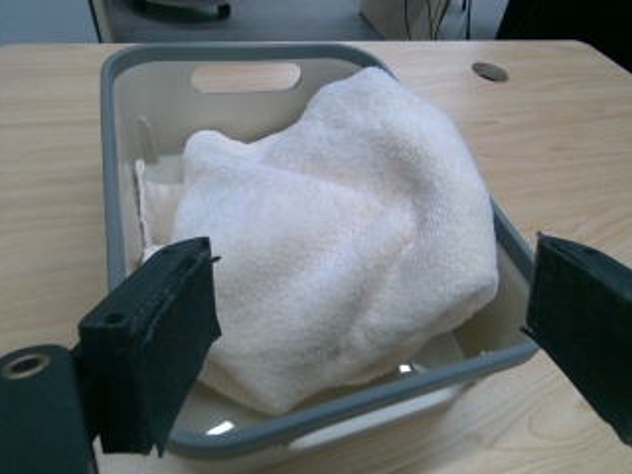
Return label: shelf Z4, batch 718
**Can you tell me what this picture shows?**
A fluffy white towel lies bunched up in a plastic bin with a grey rim on a light wooden table, with two dark gripper fingers reaching in from the sides.

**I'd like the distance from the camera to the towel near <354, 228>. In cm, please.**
20.5

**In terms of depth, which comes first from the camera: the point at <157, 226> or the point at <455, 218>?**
point at <455, 218>

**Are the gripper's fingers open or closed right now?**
The gripper is open, with its two fingers spread wide apart.

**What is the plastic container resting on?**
It is resting on a table with a light wood-grain top.

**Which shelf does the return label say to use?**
Shelf Z4

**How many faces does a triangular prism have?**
A triangular prism has five faces.

